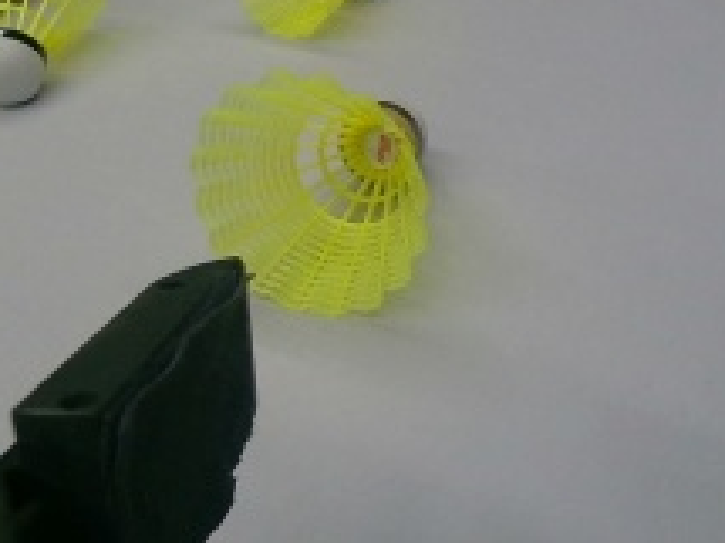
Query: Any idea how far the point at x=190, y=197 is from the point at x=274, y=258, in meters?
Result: 0.059 meters.
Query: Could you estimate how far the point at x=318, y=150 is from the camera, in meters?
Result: 0.226 meters.
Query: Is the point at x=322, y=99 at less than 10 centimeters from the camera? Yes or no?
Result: No.
